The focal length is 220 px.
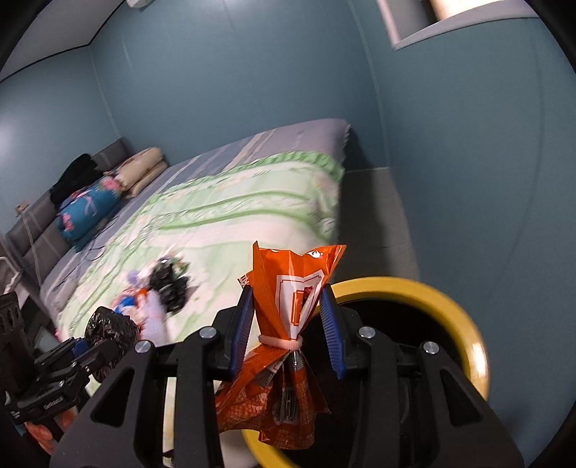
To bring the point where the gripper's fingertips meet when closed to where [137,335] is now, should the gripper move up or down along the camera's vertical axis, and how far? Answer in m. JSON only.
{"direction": "down", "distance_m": 0.057}

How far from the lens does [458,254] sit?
38.0 cm

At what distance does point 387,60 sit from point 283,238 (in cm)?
90.1

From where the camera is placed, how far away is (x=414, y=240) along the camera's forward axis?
0.87 metres

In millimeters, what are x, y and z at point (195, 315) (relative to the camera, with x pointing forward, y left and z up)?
(337, 158, -139)

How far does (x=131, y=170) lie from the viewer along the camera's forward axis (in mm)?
1580

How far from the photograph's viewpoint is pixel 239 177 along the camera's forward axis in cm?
77.8

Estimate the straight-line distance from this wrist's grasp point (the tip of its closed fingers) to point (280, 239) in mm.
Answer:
315

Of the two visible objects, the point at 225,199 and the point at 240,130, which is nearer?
the point at 225,199

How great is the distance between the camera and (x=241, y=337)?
0.08m

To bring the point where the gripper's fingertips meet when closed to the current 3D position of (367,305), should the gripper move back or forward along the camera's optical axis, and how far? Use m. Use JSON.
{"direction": "forward", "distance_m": 0.143}

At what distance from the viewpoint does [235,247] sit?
443 mm

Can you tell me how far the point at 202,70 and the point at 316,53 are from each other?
0.93m

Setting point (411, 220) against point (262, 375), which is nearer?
point (262, 375)

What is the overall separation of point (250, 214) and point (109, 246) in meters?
0.82

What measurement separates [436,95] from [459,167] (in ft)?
0.59

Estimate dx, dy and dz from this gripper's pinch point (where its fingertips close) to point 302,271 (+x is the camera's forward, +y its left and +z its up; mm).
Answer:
(-15, -6, 17)

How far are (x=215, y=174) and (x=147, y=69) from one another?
1603mm

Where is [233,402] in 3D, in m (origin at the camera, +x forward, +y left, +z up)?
(0.075, 0.024, -0.075)

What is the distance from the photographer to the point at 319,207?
567mm

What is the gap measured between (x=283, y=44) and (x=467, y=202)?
1.56 metres

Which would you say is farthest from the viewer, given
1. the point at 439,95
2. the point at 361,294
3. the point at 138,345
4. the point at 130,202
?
the point at 130,202

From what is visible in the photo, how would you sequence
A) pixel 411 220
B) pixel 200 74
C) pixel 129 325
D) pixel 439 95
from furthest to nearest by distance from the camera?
pixel 200 74
pixel 411 220
pixel 439 95
pixel 129 325

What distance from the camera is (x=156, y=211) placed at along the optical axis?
2.936 feet

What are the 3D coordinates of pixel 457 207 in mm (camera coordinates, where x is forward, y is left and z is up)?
(372, -366, 58)

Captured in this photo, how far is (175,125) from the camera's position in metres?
1.75

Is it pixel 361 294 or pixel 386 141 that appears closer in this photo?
pixel 361 294
